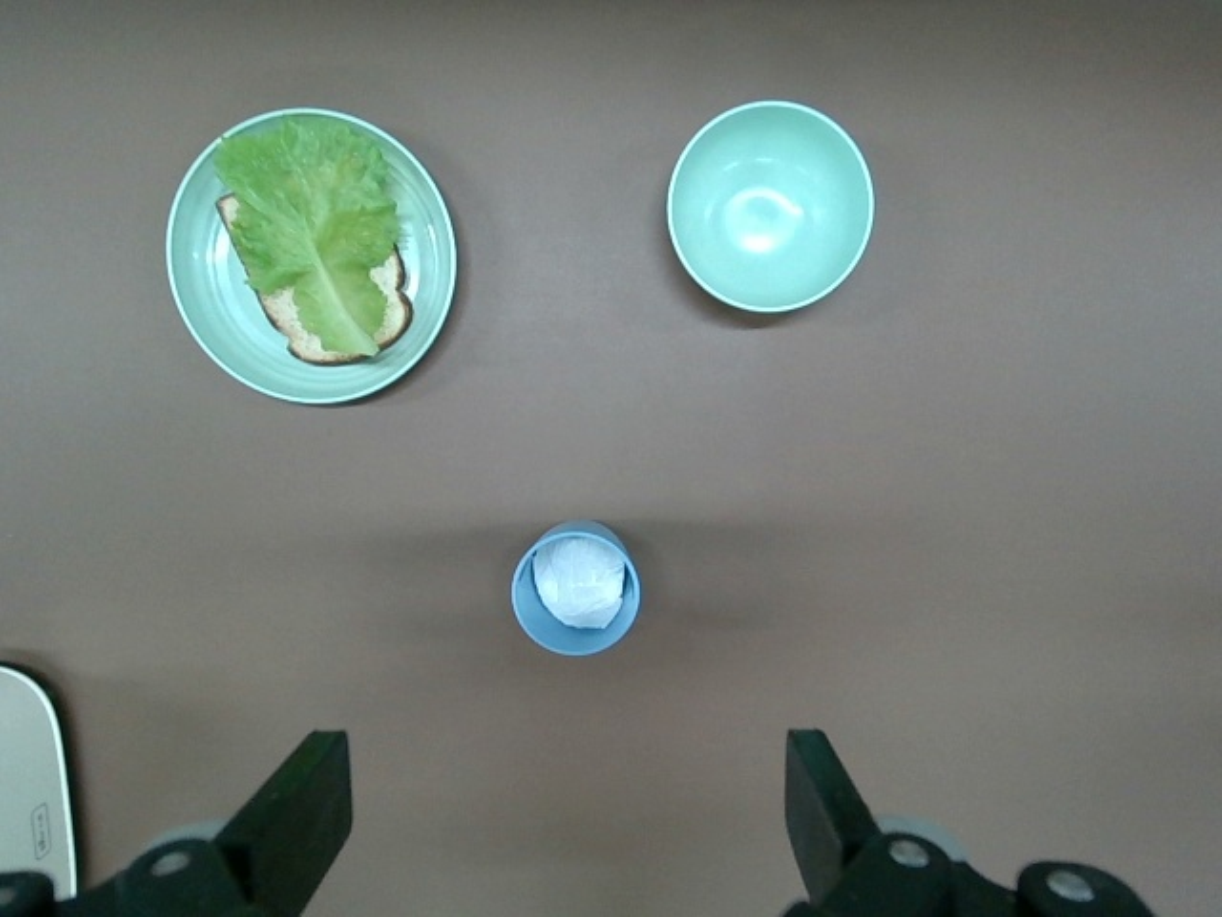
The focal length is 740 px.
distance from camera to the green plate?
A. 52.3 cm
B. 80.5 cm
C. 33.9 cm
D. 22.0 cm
A.

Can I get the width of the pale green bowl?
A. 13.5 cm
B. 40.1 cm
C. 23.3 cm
A.

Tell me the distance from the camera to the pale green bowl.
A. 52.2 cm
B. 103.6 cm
A.

